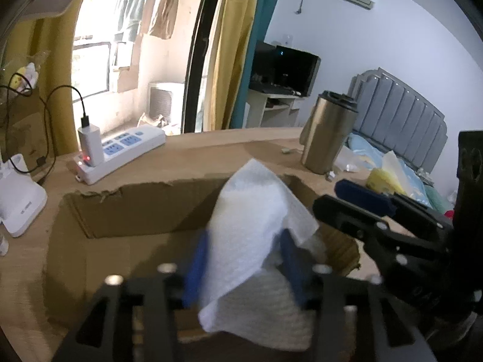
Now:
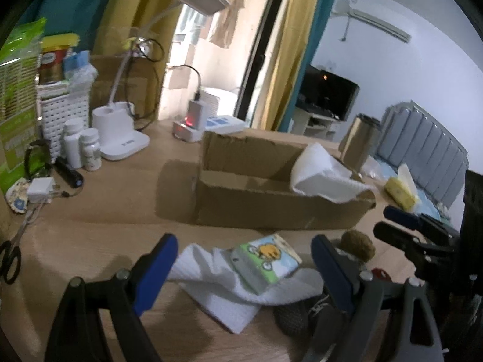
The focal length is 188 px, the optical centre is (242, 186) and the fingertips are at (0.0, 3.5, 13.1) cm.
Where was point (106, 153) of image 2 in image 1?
[9, 231]
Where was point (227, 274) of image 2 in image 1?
out of view
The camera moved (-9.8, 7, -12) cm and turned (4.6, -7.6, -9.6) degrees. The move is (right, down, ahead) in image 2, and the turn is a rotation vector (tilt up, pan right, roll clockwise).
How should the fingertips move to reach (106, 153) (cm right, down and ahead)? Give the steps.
In image 1: (9, 231)
Lens distortion: too large to triangulate
Depth ≈ 24.6 cm
Right of the camera ≈ -22.4 cm
Down from the camera ≈ -5.4 cm
From the fingertips = (right, down, depth) - fingertips = (-22.4, -5.4, 24.6) - (0.0, 3.5, 13.1) = (-22.4, -8.9, 11.5) cm
If I closed now, would that point be between the fingertips? no
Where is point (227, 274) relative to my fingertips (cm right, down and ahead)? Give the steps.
In image 1: out of view, so can't triangulate
Depth ≈ 14.1 cm
Right of the camera ≈ -1.3 cm
Down from the camera ≈ 7.2 cm
From the fingertips = (right, down, depth) - fingertips = (-1.3, 7.2, 14.1) - (0.0, 3.5, 13.1) = (-1.3, 3.7, 1.0) cm
If I closed now, would that point be between the fingertips? no
